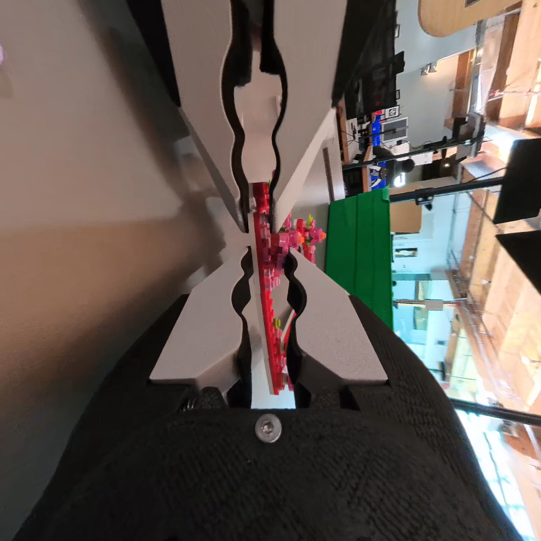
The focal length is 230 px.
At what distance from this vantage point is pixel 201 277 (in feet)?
0.437

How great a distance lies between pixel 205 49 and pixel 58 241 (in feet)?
0.283

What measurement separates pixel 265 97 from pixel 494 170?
5.890 m

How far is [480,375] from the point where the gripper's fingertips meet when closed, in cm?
707.6

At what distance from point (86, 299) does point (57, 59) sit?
8.2cm

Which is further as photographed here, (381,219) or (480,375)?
(480,375)

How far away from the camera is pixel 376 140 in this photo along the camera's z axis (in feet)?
10.428

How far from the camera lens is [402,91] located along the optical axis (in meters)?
4.920

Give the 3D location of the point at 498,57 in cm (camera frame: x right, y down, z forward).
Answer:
(434.6, -406.7, 432.5)

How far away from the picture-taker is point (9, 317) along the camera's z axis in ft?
0.215

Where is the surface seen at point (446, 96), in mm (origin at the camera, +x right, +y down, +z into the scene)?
(3696, -3660, 4774)

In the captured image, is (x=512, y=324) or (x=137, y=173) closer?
(x=137, y=173)

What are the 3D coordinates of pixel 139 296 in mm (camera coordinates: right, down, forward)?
(-58, 11, 100)

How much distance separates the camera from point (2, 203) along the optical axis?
6.5cm

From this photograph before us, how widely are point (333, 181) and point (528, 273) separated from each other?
0.395 meters

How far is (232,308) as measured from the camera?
0.288 feet

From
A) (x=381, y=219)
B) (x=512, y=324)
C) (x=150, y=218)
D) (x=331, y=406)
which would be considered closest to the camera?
(x=331, y=406)

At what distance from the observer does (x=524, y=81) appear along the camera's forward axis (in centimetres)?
425.3

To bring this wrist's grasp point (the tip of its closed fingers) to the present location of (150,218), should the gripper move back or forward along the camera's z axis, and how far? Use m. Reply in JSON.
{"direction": "back", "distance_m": 0.048}

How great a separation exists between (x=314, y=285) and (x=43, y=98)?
0.114 meters

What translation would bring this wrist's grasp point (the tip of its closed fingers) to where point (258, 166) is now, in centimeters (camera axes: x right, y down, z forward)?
(-1.0, -7.6, 4.2)

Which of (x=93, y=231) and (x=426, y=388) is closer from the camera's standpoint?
(x=426, y=388)

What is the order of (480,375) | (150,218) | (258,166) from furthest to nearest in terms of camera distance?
(480,375), (258,166), (150,218)

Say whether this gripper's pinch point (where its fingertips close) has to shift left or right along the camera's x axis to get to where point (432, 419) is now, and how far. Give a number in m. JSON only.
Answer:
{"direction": "right", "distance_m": 0.040}

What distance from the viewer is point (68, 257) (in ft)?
0.256

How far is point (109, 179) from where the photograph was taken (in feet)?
0.295

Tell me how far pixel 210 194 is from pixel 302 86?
0.254 ft
